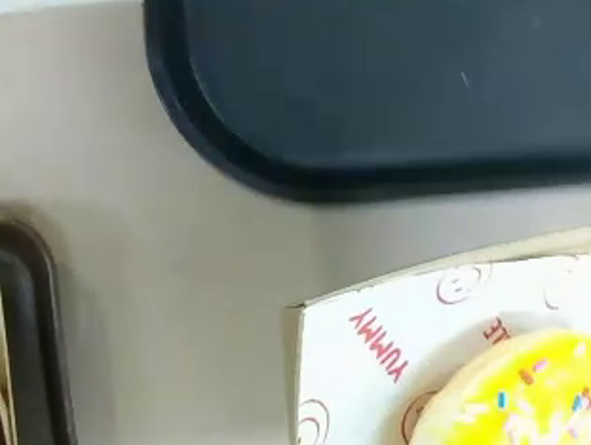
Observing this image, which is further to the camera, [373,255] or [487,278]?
[373,255]

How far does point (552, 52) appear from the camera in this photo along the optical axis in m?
0.34

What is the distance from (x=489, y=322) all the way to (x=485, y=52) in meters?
0.22

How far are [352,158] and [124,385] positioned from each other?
0.17 m

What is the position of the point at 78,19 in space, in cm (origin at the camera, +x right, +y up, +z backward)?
(-10.9, 10.5, -33.0)

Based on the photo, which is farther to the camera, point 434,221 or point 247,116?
point 434,221

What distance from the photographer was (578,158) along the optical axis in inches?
13.82

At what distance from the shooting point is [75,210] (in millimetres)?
336

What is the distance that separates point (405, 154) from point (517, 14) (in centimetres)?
9.8

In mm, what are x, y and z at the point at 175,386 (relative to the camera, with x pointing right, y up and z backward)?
(-63, -85, -349)

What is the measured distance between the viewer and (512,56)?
0.34 metres

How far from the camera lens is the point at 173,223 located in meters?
0.34

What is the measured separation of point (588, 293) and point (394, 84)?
187 millimetres

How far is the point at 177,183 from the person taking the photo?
0.34 meters

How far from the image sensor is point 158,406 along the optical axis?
34.8 cm

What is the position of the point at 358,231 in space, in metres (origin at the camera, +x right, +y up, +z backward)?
(0.032, -0.004, -0.355)

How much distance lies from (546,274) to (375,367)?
53 mm

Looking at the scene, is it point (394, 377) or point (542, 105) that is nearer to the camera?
point (394, 377)

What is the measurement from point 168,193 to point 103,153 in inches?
1.52

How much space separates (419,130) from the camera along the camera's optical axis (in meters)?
0.34

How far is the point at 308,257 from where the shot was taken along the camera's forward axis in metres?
0.35
